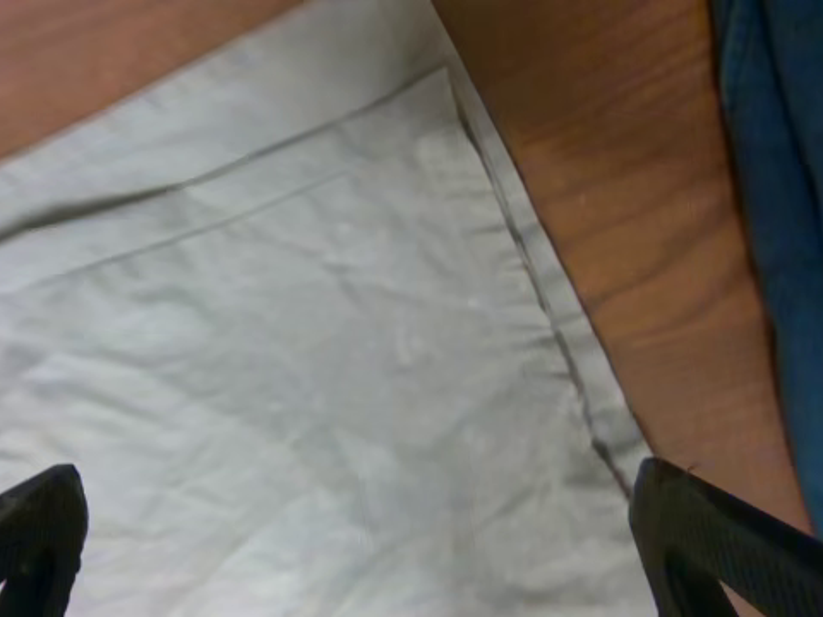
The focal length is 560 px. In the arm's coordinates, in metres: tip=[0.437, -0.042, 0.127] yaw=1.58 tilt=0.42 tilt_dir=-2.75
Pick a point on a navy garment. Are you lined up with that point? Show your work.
Navy garment: pixel (813, 52)
Going straight down, the gripper lands at: (410, 379)
Offset right in the image ≈ 0.129 m
Offset up in the image ≈ 0.114 m
Image right, in the arm's axes = (cos(yaw), sin(yaw)) = (cos(1.58), sin(1.58)) = (-0.009, 1.000)
Image up, in the arm's axes = (-sin(yaw), cos(yaw)) = (-1.000, -0.009)
Move = offset right · image right + offset up · image up = 0.129 · (-0.009, 1.000) + 0.114 · (-1.000, -0.009) = (-0.115, 0.128) m
Target = tip + move = (0.437, -0.042) + (-0.115, 0.128) = (0.322, 0.086) m
Distance to move = √((-0.115)² + 0.128²) = 0.172 m
Lined up (within 0.02 m)? 0.172 ≥ 0.02, so no
